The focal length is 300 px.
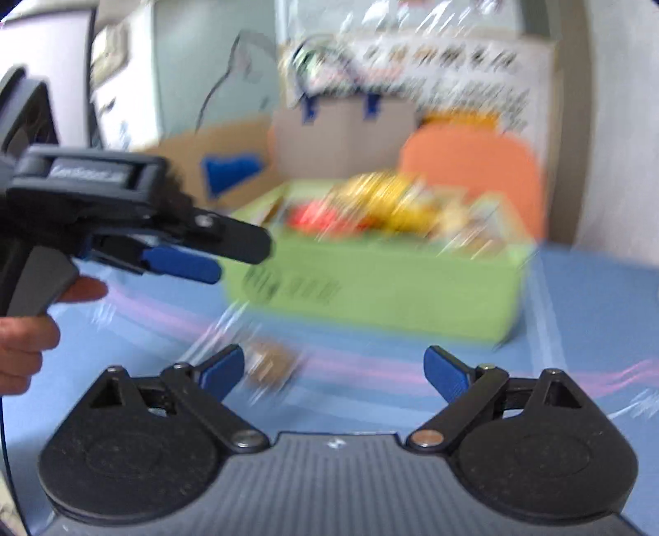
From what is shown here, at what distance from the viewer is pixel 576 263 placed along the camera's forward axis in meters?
0.362

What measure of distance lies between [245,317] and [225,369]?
0.749 ft

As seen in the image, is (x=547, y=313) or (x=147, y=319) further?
(x=147, y=319)

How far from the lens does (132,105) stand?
1.338 metres

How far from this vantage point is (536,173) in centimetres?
59.0

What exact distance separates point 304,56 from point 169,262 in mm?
1030

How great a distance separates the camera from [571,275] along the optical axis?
340mm

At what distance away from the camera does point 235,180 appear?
35.53 inches

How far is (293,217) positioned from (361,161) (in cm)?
55.8

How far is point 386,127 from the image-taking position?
0.766 metres

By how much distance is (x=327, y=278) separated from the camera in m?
0.272

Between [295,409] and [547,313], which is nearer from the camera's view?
[295,409]

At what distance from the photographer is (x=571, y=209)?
856mm

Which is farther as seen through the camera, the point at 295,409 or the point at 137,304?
the point at 137,304

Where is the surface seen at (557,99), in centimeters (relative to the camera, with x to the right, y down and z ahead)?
(71.0, -56.6, 69.3)

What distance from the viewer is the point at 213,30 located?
977 mm

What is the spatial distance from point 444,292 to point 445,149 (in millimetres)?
538

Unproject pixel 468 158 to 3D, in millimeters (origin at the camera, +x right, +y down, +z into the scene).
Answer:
(301, -269, 637)

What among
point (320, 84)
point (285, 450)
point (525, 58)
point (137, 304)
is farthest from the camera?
point (320, 84)

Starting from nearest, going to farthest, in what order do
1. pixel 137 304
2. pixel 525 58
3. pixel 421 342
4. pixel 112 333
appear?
pixel 421 342 < pixel 112 333 < pixel 137 304 < pixel 525 58

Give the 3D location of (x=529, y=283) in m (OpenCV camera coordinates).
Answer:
(0.240, 0.013, 0.336)

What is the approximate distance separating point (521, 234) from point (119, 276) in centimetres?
83.6

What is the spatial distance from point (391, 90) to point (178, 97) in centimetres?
108.1
